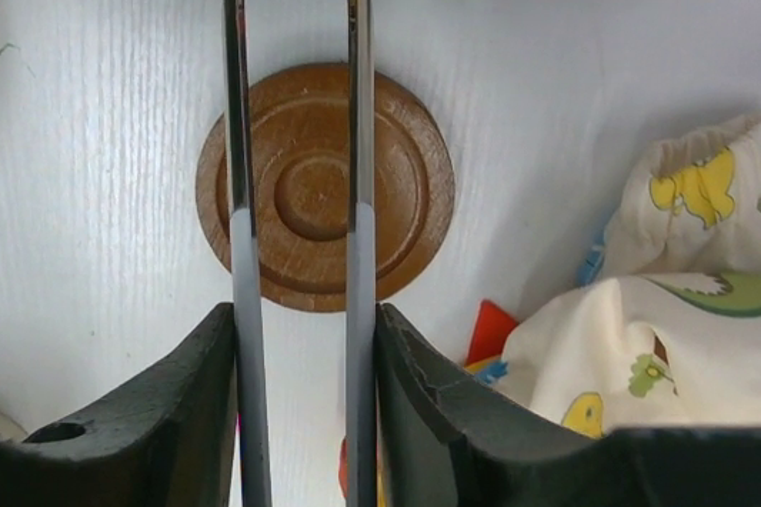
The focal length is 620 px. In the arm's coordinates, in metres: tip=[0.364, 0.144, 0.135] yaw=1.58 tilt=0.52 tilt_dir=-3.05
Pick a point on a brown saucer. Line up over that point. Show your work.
Brown saucer: at (324, 186)
Spot straight below the gripper: (322, 181)
Gap right in the picture: about 0.001 m
Gap up in the picture: about -0.003 m
Picture right, in the arm's axes = (cos(yaw), sin(yaw)) = (cos(1.58), sin(1.58)) = (-0.009, 1.000)
Picture up, in the arm's axes = (-sin(yaw), cos(yaw)) = (-1.000, -0.009)
Move = gap right * picture right + gap up * picture up = 0.001 * (-0.009, 1.000) + (-0.003) * (-1.000, -0.009) = (0.003, 0.001) m
Goal = tip + move = (0.364, 0.144) + (0.003, 0.001) = (0.367, 0.145) m
Length of the move = sqrt(0.003^2 + 0.001^2) = 0.003 m
Already lined up (within 0.02 m)? 0.003 < 0.02, so yes
